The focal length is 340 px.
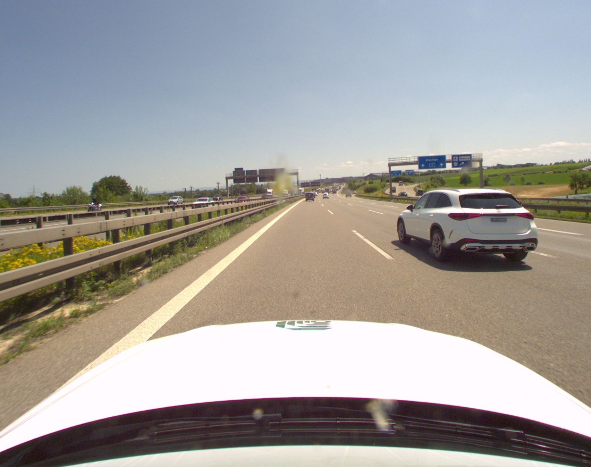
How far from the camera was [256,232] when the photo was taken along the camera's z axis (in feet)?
45.2

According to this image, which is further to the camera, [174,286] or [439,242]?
[439,242]

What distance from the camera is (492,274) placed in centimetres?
638

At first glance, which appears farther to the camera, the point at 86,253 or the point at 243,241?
the point at 243,241

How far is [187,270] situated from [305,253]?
3139 millimetres

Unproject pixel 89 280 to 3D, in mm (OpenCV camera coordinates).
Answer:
(-3684, 809, 6220)

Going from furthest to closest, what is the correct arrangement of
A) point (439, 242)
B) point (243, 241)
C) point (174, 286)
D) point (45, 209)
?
1. point (45, 209)
2. point (243, 241)
3. point (439, 242)
4. point (174, 286)

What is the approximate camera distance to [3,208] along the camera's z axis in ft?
113

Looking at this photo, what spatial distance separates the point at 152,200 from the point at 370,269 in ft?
222

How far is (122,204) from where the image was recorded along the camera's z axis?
49554mm

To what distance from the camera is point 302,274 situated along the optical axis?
668 cm

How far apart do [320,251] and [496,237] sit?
180 inches

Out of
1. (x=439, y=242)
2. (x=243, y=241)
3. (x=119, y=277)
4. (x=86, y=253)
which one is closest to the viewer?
(x=86, y=253)

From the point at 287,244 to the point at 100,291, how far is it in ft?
19.3

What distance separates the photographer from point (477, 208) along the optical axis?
6.04 metres

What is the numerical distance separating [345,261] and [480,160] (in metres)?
65.9

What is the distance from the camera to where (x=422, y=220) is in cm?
850

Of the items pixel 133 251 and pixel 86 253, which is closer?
pixel 86 253

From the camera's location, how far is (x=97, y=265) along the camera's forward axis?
18.0 feet

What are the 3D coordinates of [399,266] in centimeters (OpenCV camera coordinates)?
(224, 67, 733)

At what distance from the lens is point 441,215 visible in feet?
24.4

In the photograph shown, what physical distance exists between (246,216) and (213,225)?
9212mm

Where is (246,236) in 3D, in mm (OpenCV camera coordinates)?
(-1845, 61, 12934)
